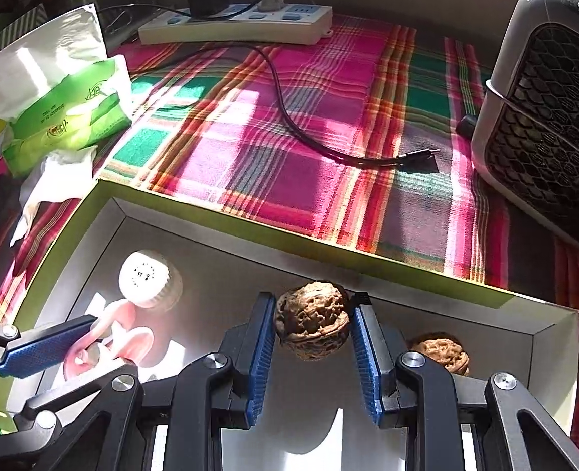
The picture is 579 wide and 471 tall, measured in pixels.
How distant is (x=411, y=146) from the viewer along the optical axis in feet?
0.61

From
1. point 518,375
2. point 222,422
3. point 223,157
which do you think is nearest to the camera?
point 222,422

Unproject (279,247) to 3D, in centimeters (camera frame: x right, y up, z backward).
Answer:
(-0.4, -0.5, -12.8)

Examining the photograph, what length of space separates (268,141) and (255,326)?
0.13 m

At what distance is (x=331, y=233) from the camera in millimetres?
155

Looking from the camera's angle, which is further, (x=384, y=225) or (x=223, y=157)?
(x=223, y=157)

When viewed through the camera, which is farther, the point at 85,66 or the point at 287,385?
the point at 85,66

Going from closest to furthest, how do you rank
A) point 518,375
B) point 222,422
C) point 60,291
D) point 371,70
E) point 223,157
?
1. point 222,422
2. point 518,375
3. point 60,291
4. point 223,157
5. point 371,70

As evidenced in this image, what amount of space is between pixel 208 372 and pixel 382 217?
11.9cm

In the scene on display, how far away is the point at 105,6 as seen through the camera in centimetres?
34.9

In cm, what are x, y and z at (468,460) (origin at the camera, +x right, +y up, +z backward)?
(7.3, -9.6, -8.8)

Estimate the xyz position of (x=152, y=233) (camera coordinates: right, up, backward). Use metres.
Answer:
(-0.078, 0.001, -0.163)

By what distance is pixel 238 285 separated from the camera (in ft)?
0.47

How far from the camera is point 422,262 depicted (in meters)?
0.14

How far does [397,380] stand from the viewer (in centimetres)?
7.4

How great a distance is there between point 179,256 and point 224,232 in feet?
0.12

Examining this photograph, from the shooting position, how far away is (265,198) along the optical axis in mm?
171

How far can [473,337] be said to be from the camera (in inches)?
4.65

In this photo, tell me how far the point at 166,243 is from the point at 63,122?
0.15m

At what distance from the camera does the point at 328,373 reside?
12.0cm

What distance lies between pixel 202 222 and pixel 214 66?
0.21 metres

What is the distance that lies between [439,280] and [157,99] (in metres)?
0.26
